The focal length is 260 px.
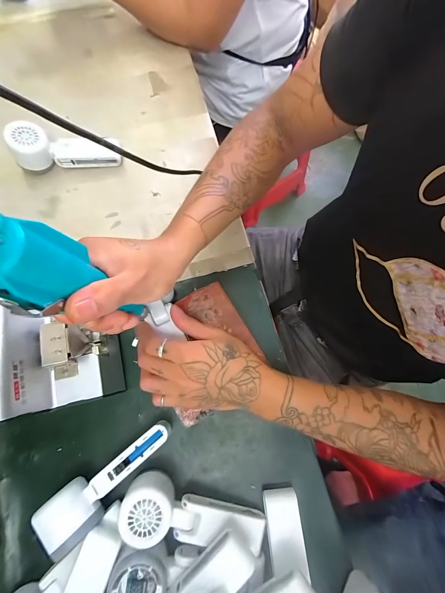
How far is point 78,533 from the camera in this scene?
0.279 m

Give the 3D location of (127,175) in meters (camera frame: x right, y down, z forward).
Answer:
(-0.162, -0.208, 0.451)

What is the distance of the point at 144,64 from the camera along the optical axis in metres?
0.511

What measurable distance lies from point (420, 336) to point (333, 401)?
0.114 metres

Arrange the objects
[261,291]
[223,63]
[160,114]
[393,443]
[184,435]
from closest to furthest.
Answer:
1. [393,443]
2. [184,435]
3. [261,291]
4. [160,114]
5. [223,63]

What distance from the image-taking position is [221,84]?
0.648 metres

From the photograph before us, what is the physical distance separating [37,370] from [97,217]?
0.829 feet

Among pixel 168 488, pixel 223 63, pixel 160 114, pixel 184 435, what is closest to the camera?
pixel 168 488

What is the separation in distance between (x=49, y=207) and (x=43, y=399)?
0.307 meters

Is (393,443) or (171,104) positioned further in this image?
(171,104)

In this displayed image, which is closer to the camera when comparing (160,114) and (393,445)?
(393,445)

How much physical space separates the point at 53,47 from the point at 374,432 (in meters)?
0.852

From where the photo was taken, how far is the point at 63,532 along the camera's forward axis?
0.278 m

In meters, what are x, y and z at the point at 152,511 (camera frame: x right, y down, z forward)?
(-0.076, 0.233, 0.285)

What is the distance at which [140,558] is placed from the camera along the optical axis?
275mm

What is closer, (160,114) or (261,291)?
(261,291)

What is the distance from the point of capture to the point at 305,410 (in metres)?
0.282

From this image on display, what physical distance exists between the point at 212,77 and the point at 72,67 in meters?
0.308

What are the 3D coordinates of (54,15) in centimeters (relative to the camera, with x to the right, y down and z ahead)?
(-34.1, -57.1, 53.6)

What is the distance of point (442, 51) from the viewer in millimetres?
246

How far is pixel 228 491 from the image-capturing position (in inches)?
13.02

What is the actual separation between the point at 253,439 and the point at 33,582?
29.9cm

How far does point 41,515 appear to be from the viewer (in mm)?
285
